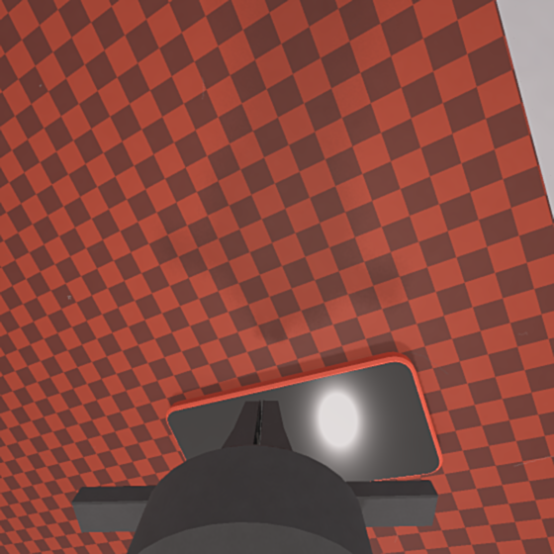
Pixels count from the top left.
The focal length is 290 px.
Q: I'm checking: the phone at (x=329, y=417) further than 15 in from the camera? (Y/N)
A: N
Q: I'm checking: the spot at (x=276, y=261) further than 10 in from the camera? (Y/N)
A: N
Q: I'm checking: the spot at (x=299, y=273) further than 8 in from the camera? (Y/N)
A: N
